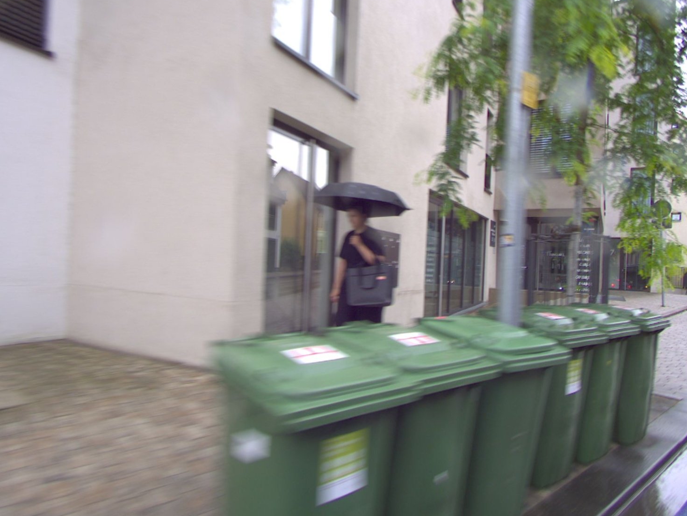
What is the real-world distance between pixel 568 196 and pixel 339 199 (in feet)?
36.8

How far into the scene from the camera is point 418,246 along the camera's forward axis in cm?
917

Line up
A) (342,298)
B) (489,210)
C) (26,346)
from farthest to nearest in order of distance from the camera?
(489,210) > (26,346) > (342,298)

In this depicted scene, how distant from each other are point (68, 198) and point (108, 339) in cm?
193

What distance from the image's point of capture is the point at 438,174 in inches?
202

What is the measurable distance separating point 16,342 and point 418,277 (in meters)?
6.56

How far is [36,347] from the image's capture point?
214 inches

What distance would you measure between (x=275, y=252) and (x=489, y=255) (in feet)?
28.6

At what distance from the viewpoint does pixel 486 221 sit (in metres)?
14.5

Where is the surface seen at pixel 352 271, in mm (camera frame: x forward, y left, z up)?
(4634, -95, -129)

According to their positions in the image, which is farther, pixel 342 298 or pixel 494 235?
pixel 494 235

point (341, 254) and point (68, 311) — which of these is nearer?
point (341, 254)

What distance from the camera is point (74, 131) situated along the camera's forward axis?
6.10m

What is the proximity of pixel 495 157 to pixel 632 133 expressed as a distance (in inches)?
55.0

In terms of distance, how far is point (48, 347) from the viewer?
550 cm

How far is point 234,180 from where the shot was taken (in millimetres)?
4687

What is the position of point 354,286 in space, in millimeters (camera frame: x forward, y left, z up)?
(4539, -111, -270)

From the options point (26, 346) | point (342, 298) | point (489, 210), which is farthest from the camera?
point (489, 210)

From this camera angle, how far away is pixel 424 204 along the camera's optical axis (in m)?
9.29

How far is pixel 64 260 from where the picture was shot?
6.05 metres

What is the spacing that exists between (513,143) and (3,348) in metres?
5.68

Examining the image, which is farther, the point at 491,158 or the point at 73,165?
the point at 73,165

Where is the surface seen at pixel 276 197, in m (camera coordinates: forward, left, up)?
(7.83, 1.13, 0.97)
